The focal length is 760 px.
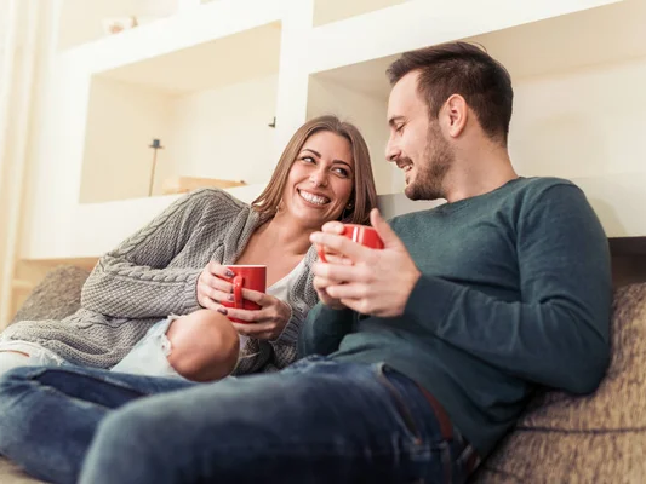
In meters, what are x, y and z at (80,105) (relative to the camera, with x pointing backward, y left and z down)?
(-3.25, 1.03, -0.58)

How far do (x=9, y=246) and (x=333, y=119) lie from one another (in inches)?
74.5

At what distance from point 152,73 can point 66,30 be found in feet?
1.92

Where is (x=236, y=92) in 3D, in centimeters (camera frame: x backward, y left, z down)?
(-311, 35, -61)

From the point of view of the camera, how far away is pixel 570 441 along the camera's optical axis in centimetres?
124

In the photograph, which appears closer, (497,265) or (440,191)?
(497,265)

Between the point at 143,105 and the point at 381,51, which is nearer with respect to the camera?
the point at 381,51

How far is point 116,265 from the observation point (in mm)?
1960

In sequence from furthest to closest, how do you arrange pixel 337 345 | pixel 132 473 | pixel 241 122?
pixel 241 122 > pixel 337 345 > pixel 132 473

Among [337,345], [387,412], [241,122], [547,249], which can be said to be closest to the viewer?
[387,412]

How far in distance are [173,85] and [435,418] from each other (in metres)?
2.51

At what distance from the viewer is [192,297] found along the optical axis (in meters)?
1.82

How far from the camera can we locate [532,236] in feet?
4.20

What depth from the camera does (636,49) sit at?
1.93 m

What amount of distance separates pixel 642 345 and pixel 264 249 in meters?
1.09

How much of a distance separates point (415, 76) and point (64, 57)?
2228mm

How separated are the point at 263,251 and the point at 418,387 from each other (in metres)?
1.00

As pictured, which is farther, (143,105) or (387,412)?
(143,105)

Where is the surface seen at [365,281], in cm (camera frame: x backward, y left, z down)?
(-118, -7, 6)

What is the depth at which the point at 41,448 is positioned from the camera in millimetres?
1186

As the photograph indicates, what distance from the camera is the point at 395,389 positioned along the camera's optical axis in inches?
42.9

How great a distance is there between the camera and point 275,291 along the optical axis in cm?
195

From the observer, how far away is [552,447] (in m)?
1.26
